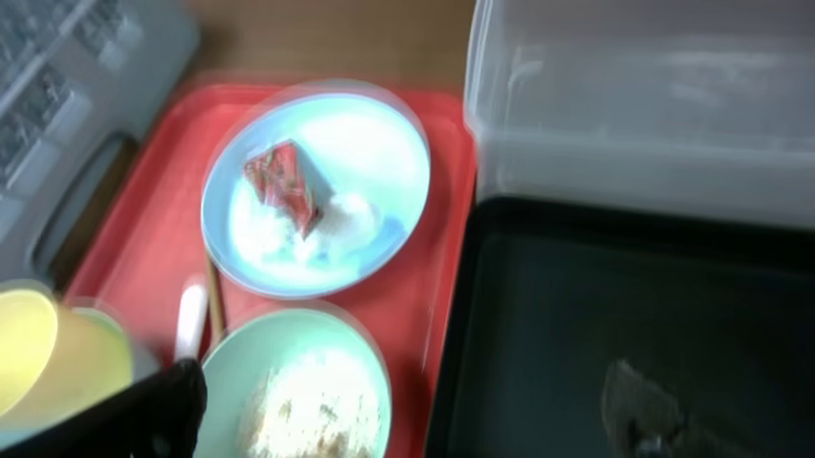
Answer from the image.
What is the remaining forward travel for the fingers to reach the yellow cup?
About 99mm

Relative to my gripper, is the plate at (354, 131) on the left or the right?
Left

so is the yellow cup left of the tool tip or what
Yep

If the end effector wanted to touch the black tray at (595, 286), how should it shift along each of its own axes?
127mm to the right / 79mm down / 163mm forward

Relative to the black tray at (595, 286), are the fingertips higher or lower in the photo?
Lower

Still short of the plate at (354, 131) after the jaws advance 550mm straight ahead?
Nope

